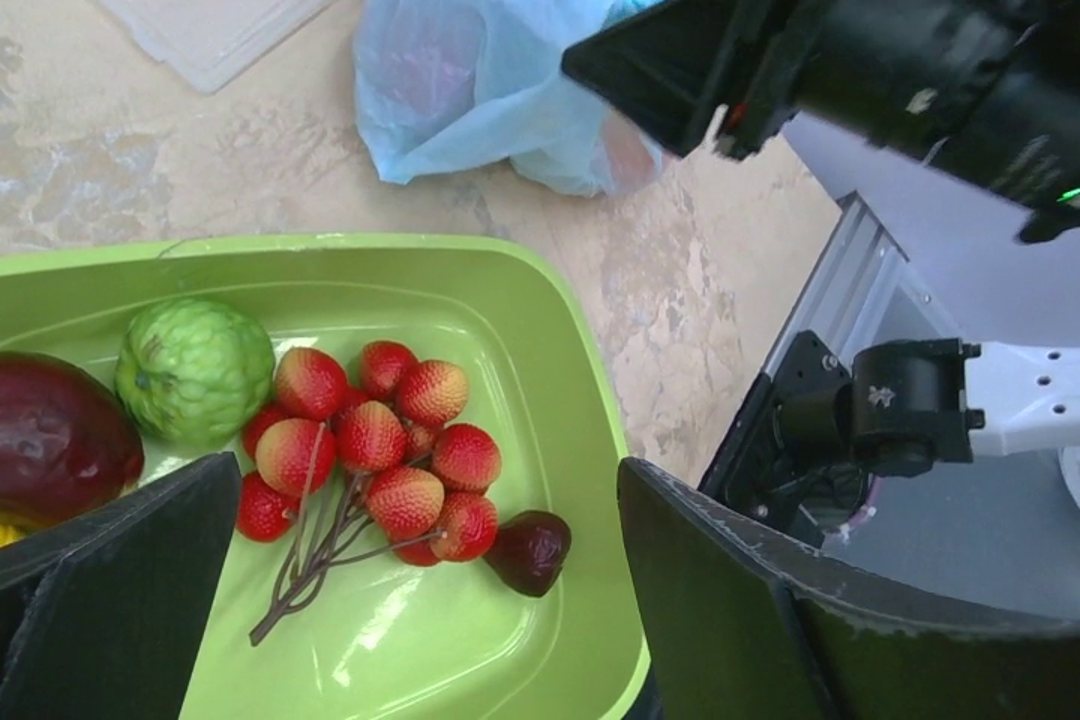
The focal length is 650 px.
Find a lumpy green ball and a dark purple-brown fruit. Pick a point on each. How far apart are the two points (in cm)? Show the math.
Lumpy green ball: pixel (194, 366), depth ≈ 29.0 cm
Dark purple-brown fruit: pixel (24, 435), depth ≈ 25.8 cm
Gap in the image plane ≈ 6.2 cm
Depth gap = 29.0 − 25.8 = 3.2 cm
Straight-line distance = √(gap in the image plane² + depth gap²) = √(6.2² + 3.2²) = 7.0 cm
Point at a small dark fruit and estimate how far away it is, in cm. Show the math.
Location: (530, 551)
Edges: (510, 587), (550, 512)
Size in pixels = √((550 − 510)² + (587 − 512)²) = 85 px
Actual size ≈ 4.9 cm
Distance = focal length × actual size / size in pixels = 650 × 4.9 / 85 = 37.5 cm
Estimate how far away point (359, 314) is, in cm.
39.8
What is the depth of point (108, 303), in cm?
31.0
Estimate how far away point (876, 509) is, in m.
0.57
